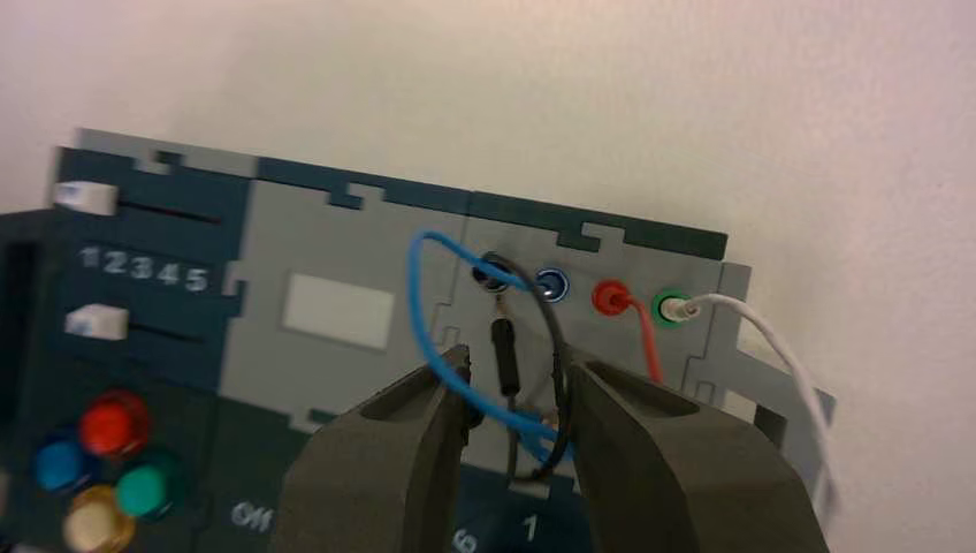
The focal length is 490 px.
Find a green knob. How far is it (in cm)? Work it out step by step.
Pixel: (140, 494)
Opposite edges: (117, 495), (166, 487)
Apparent size = sqrt((166 - 117)**2 + (495 - 487)**2) = 50 px
Actual size ~ 2.3 cm
Depth = focal length * actual size / apparent size = 490 * 2.3 / 50 = 22.5 cm
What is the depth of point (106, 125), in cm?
33.4
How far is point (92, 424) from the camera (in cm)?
22.3
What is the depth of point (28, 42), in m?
0.346
